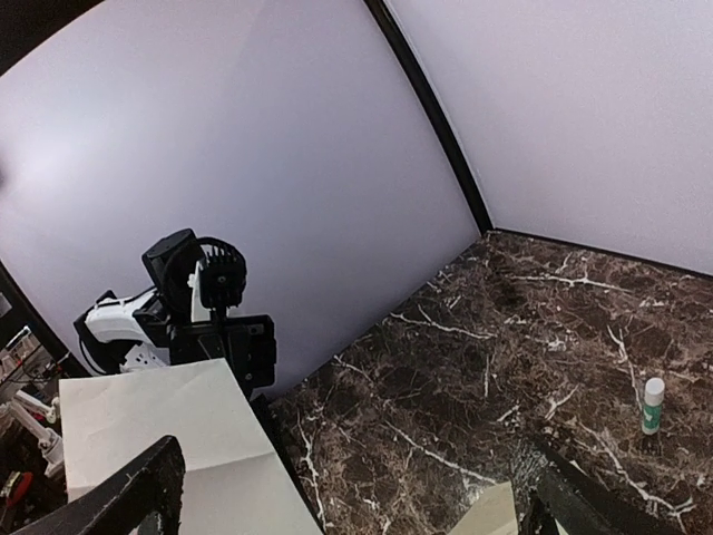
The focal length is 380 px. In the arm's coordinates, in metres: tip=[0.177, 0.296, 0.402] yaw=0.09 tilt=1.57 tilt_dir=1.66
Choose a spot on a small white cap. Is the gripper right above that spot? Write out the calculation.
Small white cap: at (654, 385)
Spot straight below the gripper: below the image
Gap right in the image: about 0.225 m
Gap up in the image: about 0.165 m
Image right, in the arm's axes = (cos(yaw), sin(yaw)) = (cos(0.09), sin(0.09)) = (0.996, 0.090)
Image up, in the arm's axes = (-sin(yaw), cos(yaw)) = (-0.090, 0.996)
Move = gap right * image right + gap up * image up = 0.225 * (0.996, 0.090) + 0.165 * (-0.090, 0.996) = (0.209, 0.185) m
New position = tip + move = (0.177, 0.296) + (0.209, 0.185) = (0.386, 0.481) m
Length of the move = sqrt(0.209^2 + 0.185^2) = 0.279 m
Lined up (within 0.02 m)? 0.279 >= 0.02, so no
